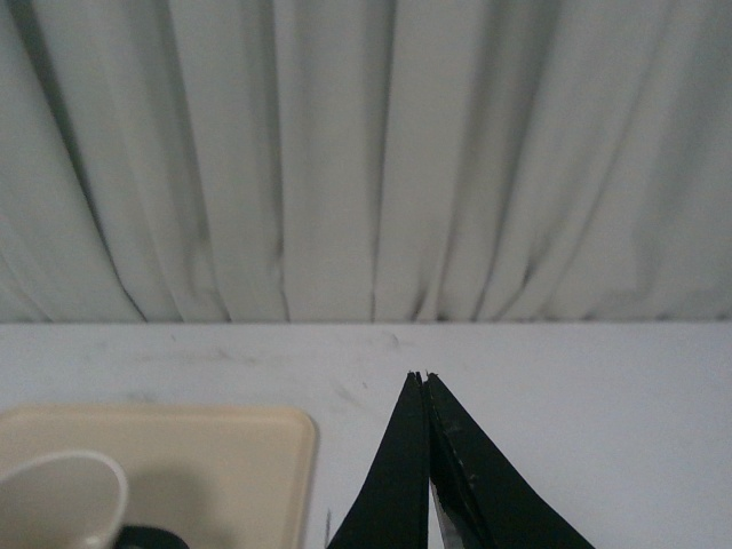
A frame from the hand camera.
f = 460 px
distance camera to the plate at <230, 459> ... 384 millimetres
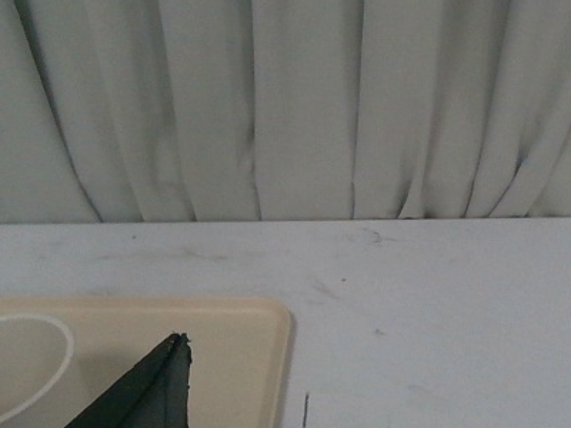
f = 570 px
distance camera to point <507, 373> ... 423 millimetres
